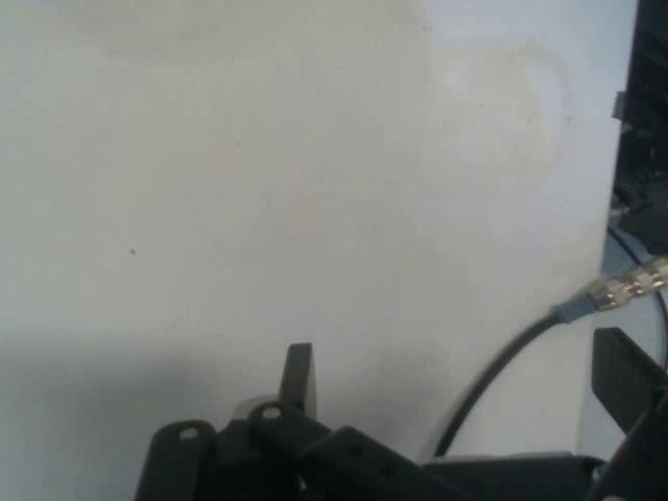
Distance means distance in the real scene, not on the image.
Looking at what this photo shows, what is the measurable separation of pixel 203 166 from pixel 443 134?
0.371ft

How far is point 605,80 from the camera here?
11.90 inches

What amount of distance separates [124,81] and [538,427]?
0.25 metres

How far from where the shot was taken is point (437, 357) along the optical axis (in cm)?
30.5

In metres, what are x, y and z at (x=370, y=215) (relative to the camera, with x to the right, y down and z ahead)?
(0.017, -0.016, 0.298)

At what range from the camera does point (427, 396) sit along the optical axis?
0.30m

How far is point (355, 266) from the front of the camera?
0.30 meters

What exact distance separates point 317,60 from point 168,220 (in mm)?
101

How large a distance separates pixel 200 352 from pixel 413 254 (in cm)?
11.1

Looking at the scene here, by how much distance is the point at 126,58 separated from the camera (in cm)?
28.7

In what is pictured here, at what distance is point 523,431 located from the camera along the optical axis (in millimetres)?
309

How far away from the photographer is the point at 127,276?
292mm

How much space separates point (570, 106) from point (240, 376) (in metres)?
0.20

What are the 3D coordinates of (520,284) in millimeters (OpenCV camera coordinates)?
(89, 17, 305)

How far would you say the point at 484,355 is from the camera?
12.04 inches

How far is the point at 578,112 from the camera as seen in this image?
0.30 meters

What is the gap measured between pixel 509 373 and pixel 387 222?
0.09 meters

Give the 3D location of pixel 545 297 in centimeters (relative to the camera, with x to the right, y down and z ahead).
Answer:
(10.2, 2.3, 30.6)
